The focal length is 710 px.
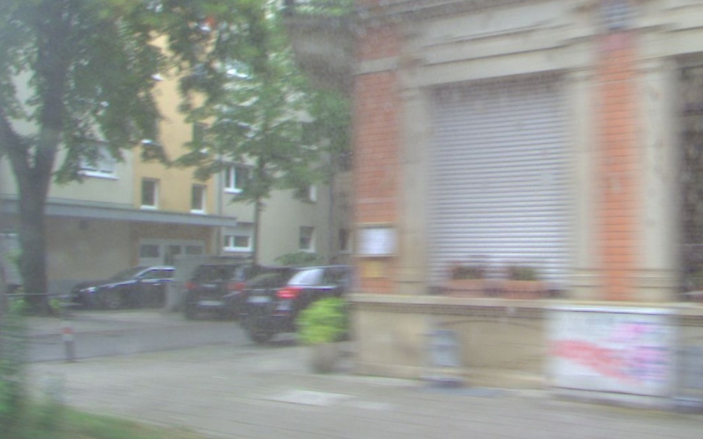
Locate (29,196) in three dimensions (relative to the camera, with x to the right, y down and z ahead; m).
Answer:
(-7.81, -0.52, 19.66)

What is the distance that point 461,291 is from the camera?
7.98m

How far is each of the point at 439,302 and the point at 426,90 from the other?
2436 mm

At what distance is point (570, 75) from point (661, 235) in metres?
1.91

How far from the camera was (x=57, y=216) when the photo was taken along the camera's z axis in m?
29.6

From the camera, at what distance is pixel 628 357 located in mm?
6424

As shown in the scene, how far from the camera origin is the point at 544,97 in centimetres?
778

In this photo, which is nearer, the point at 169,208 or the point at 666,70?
the point at 666,70

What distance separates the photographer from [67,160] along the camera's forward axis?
80.9 feet

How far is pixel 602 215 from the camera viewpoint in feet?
23.3

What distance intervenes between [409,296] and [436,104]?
2.25 metres

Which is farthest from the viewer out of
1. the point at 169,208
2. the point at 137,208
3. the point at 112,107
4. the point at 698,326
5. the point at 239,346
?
the point at 169,208

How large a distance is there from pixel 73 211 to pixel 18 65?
6.33 metres

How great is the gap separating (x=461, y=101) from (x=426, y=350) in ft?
9.38

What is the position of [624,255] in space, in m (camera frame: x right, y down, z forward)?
(2.77, 0.34, 6.92)

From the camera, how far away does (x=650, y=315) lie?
6.33 meters

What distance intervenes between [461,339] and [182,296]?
15.1 meters

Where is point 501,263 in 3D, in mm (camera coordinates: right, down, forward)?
(1722, 486, 8059)

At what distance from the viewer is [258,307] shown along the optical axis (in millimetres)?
13837

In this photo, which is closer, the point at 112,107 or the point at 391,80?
the point at 391,80

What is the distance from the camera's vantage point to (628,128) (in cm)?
697

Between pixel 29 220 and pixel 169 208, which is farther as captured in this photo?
pixel 169 208

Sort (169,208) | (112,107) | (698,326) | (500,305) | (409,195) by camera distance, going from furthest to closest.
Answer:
(169,208) → (112,107) → (409,195) → (500,305) → (698,326)
